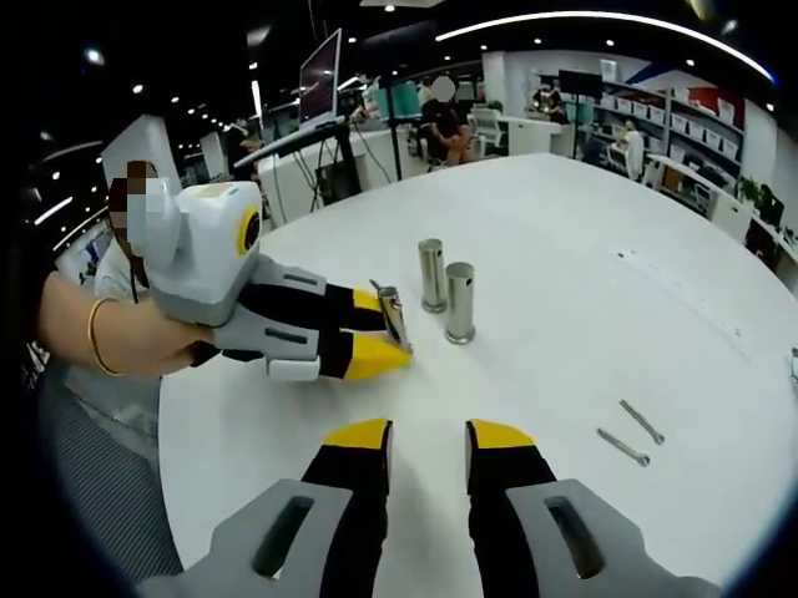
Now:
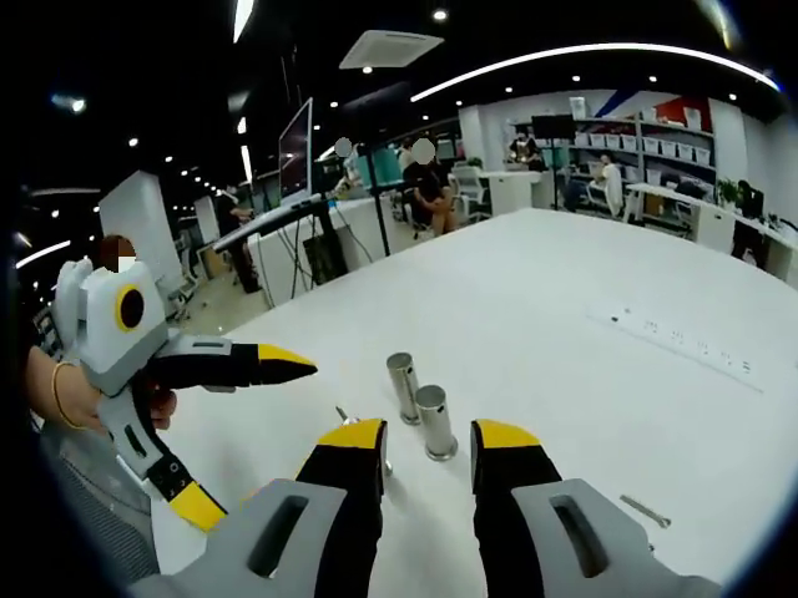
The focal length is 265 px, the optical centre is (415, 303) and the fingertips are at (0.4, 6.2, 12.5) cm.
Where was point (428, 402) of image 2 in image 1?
[457, 273]
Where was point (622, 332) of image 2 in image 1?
[630, 269]
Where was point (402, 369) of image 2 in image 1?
[432, 250]
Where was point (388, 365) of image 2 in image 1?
[419, 248]
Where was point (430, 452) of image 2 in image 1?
[450, 336]
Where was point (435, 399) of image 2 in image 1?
[464, 272]
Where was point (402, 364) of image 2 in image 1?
[432, 246]
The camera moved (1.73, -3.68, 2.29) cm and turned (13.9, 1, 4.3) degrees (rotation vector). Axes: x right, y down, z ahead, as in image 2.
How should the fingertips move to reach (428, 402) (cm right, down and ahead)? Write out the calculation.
Same point in image 1: (457, 273)
Lens distortion: too large to triangulate
Depth by eye ≈ 14.7 cm
Right of the camera ≈ 0.7 cm
Down from the camera ≈ 5.7 cm
From the fingertips = (right, down, depth) - fingertips = (0.7, 5.7, 14.7) - (0.4, 6.2, 12.5) = (0.3, -0.5, 2.2) cm
Between the fingers? no
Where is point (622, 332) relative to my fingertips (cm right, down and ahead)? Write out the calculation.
Same point in image 1: (630, 269)
Lens distortion: too large to triangulate
Depth by eye ≈ 24.1 cm
Right of the camera ≈ 24.5 cm
Down from the camera ≈ 3.3 cm
From the fingertips = (right, down, depth) - fingertips = (24.5, 3.3, 24.1) - (0.4, 6.2, 12.5) = (24.1, -2.9, 11.6) cm
Between the fingers? no
